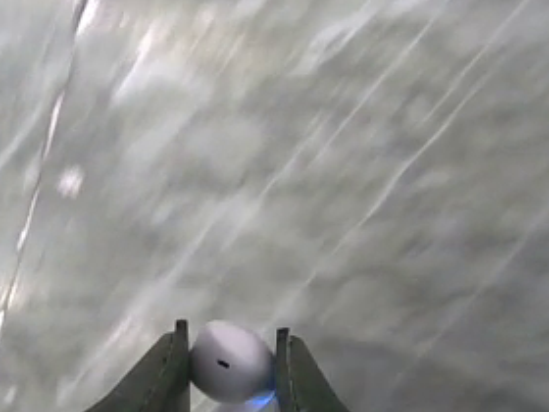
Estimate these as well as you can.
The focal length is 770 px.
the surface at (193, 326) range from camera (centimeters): 20
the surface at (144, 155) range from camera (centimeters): 20
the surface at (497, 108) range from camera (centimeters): 19
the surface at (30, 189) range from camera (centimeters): 20
